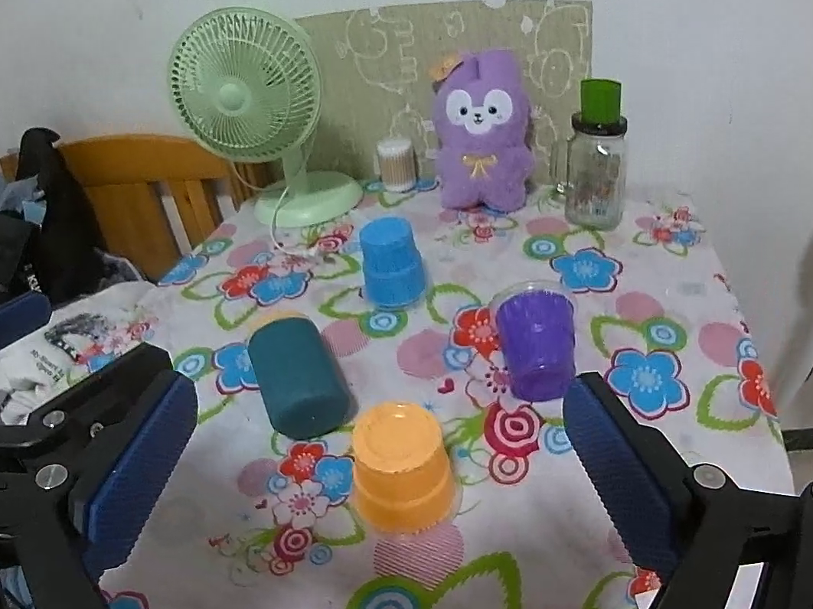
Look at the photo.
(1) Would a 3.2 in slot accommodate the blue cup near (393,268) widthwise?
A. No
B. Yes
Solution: B
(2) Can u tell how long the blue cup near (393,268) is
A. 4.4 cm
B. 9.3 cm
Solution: B
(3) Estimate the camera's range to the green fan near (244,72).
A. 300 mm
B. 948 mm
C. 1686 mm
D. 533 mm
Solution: D
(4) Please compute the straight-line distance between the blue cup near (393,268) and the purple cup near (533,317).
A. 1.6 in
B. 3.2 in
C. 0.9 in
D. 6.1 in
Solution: D
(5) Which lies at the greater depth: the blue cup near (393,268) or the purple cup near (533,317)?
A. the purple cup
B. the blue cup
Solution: B
